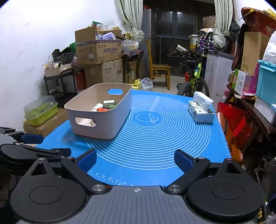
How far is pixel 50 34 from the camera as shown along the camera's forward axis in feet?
3.216

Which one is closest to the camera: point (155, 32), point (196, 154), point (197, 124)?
point (196, 154)

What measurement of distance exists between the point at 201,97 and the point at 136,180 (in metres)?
0.449

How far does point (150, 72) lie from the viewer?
2171mm

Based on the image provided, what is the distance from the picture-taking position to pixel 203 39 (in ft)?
5.542

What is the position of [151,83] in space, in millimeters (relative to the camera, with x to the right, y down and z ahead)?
(233, -647, 2097)

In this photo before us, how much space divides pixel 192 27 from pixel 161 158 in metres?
3.418

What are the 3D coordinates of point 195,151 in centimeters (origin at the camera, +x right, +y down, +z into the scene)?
(18.8, 9.7, 38.2)

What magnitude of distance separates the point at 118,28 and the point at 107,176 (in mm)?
2231

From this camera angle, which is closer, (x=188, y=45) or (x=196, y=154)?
(x=196, y=154)

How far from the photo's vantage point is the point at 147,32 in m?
1.982

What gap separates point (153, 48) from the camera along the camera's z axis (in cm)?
271.0

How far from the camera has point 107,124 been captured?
1.282 feet

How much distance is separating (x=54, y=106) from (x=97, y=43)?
693 millimetres

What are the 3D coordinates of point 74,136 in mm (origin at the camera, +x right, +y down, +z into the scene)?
(-239, 57, 449)

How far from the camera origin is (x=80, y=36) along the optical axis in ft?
3.070

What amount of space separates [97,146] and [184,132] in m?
0.323

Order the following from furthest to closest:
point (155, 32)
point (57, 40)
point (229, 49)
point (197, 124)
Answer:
point (155, 32), point (229, 49), point (57, 40), point (197, 124)

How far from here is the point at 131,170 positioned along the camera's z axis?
33.1 centimetres

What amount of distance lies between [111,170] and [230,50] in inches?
99.31

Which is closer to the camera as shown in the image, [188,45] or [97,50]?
[97,50]

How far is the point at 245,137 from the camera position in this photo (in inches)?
29.35

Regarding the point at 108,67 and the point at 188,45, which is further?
the point at 188,45
